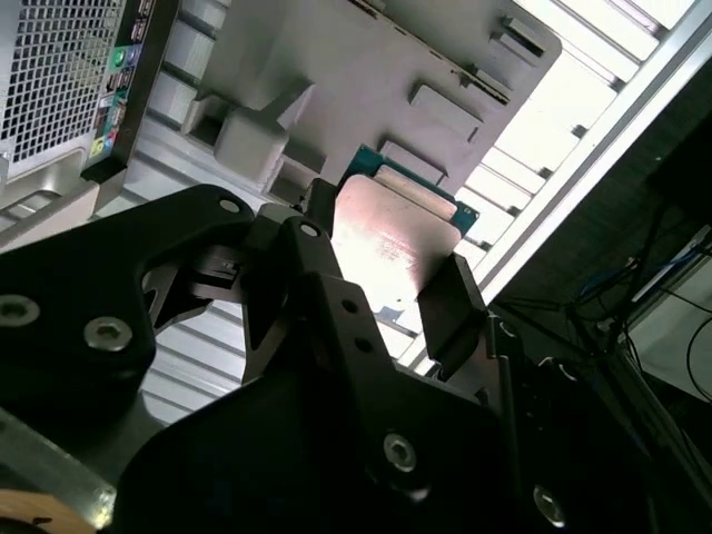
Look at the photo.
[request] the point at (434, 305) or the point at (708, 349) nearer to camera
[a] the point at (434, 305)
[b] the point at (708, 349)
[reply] a
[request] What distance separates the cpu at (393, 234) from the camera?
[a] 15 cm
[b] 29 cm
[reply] a
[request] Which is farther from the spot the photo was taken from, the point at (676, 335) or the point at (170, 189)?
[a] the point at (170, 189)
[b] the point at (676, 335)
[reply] b
